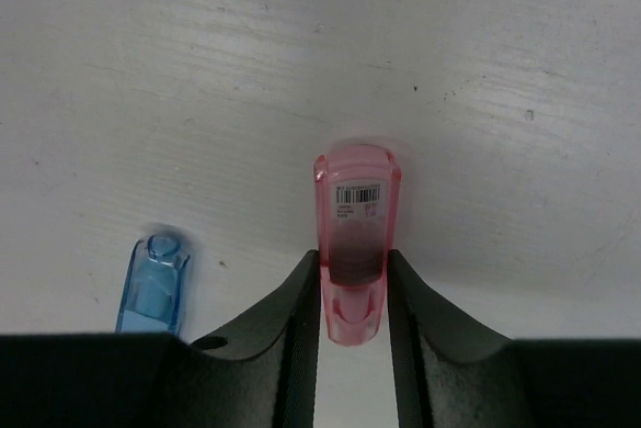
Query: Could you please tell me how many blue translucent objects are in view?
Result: There is one blue translucent object in view.
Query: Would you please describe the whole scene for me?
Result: A dark two-fingered gripper reaches in from the bottom, with a pink translucent item between its fingertips. The item has a pale label with a barcode. A blue translucent object lies to the left on a pale, slightly marked surface.
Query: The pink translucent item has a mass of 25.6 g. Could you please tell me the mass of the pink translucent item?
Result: 25.6 g
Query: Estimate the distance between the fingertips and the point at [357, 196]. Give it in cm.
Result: 2.8
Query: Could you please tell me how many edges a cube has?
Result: A cube has twelve edges.
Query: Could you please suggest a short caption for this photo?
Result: Gripper over a pink translucent item
